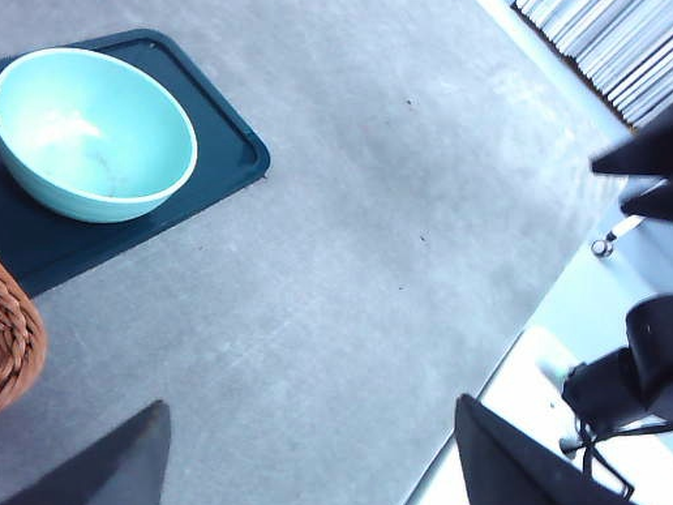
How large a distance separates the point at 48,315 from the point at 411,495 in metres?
0.27

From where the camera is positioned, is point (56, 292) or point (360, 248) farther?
point (360, 248)

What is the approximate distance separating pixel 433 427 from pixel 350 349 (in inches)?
3.44

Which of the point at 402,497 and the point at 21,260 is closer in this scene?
the point at 21,260

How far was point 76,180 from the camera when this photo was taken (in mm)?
399

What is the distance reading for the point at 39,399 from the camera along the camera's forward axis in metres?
0.32

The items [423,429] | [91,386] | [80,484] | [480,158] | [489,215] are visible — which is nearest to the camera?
[80,484]

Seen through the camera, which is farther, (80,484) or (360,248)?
(360,248)

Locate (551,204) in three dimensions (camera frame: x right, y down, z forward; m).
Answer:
(0.259, -0.058, 0.731)

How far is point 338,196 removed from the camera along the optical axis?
0.54 m

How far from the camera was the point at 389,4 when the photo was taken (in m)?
0.79

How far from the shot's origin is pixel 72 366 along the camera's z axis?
33.4 cm

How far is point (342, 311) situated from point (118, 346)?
176 millimetres

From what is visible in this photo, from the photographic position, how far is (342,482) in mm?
385

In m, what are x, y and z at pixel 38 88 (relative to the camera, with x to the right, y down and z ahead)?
(-0.191, -0.106, 0.379)

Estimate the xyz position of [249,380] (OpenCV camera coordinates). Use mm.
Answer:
(-58, 85, 389)

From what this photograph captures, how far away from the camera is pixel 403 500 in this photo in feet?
1.32

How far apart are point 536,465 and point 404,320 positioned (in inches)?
15.98

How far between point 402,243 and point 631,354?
0.21m

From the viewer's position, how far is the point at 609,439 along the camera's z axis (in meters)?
0.55

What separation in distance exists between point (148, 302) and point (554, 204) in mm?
534

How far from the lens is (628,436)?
52.2 cm

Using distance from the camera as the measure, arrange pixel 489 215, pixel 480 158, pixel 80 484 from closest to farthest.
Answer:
pixel 80 484, pixel 489 215, pixel 480 158
